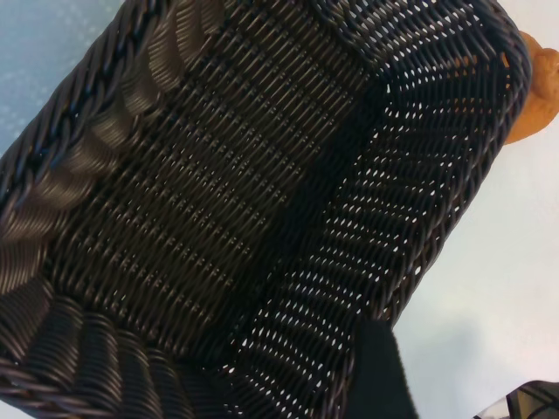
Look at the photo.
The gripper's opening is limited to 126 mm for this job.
Prompt: How much distance separates the camera from the basket near x=219, y=201? (in millimetres)
Response: 299 millimetres

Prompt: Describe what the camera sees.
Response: A dark woven basket fills most of the view, seen from above with its inside showing. A rounded orange object sits beyond its rim at the upper right, on a pale surface. Part of another object with a dark edge shows in the bottom right corner, and there is a bluish area at the upper left.

Prompt: which is deeper the point at x=361, y=69 or the point at x=141, y=118
Response: the point at x=361, y=69

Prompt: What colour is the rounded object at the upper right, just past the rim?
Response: It is orange.

Prompt: Are the camera and the point at x=251, y=147 less than 200 millimetres apart? (yes/no)
Response: no

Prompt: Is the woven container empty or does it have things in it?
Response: It looks empty.

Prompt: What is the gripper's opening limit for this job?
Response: 126 mm

